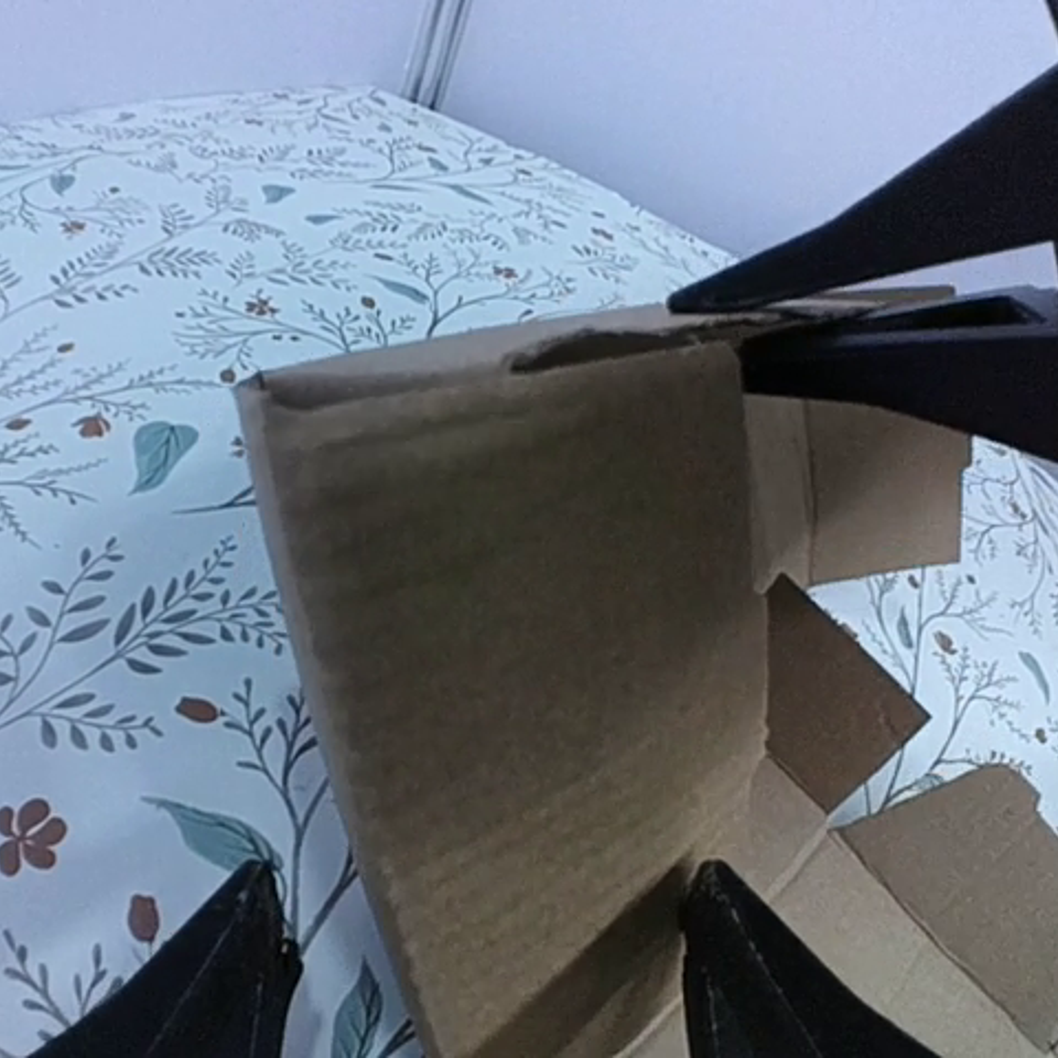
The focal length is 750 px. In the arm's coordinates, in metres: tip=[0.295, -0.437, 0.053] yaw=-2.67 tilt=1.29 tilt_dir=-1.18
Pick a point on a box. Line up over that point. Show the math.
Box: at (530, 527)
Where the gripper would land: (485, 906)
Offset right in the image ≈ -0.012 m (measured in the arm's xy plane; from this camera angle, the point appears right of the landing spot)
Offset up in the image ≈ 0.016 m
Image right, in the arm's axes = (cos(yaw), sin(yaw)) = (cos(-2.67), sin(-2.67)) = (-0.891, -0.454)
Image up, in the arm's axes = (-sin(yaw), cos(yaw)) = (0.454, -0.891)
Move = offset right × image right + offset up × image up = -0.012 × (-0.891, -0.454) + 0.016 × (0.454, -0.891) = (0.018, -0.009) m
Target = tip + move = (0.295, -0.437) + (0.018, -0.009) = (0.313, -0.446) m
Length of the move = √(0.018² + (-0.009)²) = 0.02012 m
Lined up before the move (within 0.02 m)? 0.02012 ≥ 0.02, so no
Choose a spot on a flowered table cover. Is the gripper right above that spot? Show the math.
Flowered table cover: at (45, 715)
Where the gripper would land: (485, 906)
Offset right in the image ≈ -0.086 m
Offset up in the image ≈ 0.044 m
Image right, in the arm's axes = (cos(yaw), sin(yaw)) = (cos(-2.67), sin(-2.67)) = (-0.891, -0.454)
Image up, in the arm's axes = (-sin(yaw), cos(yaw)) = (0.454, -0.891)
Move = offset right × image right + offset up × image up = -0.086 × (-0.891, -0.454) + 0.044 × (0.454, -0.891) = (0.097, 0.000) m
Target = tip + move = (0.295, -0.437) + (0.097, 0.000) = (0.392, -0.437) m
Length of the move = √(0.097² + 0.000²) = 0.097 m
Lined up (within 0.02 m)? 0.097 ≥ 0.02, so no
